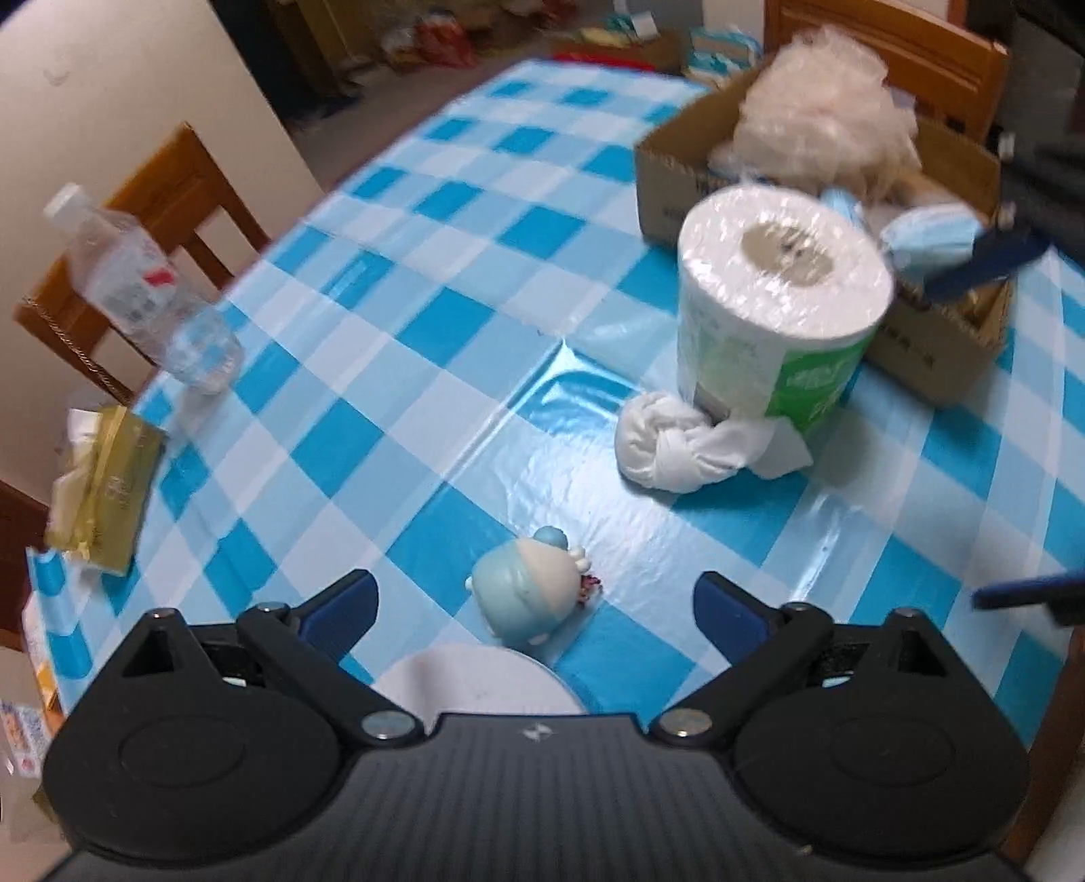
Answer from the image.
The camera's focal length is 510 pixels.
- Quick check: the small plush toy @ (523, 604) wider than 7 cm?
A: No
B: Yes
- A: No
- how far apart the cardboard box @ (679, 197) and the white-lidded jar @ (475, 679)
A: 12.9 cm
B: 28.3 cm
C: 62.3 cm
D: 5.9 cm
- B: 28.3 cm
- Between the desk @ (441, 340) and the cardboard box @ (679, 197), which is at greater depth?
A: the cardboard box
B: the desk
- B: the desk
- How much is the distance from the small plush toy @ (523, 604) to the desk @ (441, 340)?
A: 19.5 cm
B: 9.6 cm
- A: 19.5 cm
